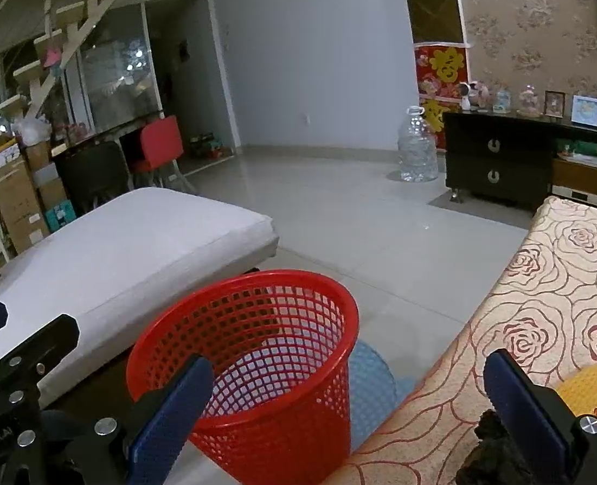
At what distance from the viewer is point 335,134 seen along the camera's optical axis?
2574 mm

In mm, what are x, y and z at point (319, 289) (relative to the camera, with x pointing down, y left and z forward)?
(46, -20, 326)

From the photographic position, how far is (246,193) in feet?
7.58

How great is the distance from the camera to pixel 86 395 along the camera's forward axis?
45.2 centimetres

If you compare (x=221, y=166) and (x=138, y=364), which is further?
(x=221, y=166)

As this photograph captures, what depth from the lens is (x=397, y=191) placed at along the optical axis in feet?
5.75

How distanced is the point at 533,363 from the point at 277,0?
3.10 metres

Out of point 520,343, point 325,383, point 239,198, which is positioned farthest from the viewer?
point 239,198

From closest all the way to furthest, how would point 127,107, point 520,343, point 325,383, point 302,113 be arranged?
1. point 325,383
2. point 520,343
3. point 302,113
4. point 127,107

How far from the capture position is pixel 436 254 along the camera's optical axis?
1.15 m

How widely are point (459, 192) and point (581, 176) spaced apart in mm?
620

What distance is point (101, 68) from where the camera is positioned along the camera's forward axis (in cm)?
266.4

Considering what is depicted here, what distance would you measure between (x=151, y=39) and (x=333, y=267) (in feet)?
15.22

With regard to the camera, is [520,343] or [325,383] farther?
[520,343]

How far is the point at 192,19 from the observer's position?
133.83 inches

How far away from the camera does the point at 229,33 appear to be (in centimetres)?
305.8

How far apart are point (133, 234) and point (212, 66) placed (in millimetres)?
3538

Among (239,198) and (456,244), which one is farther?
(239,198)

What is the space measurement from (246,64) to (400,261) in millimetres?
2829

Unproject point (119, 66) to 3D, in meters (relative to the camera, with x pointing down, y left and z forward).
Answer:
(-1.825, 1.936, 2.781)

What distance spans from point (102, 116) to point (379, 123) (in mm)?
2701

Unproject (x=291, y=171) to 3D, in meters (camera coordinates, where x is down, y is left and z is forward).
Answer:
(-0.545, 0.057, 2.551)

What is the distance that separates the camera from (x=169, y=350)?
0.32 m
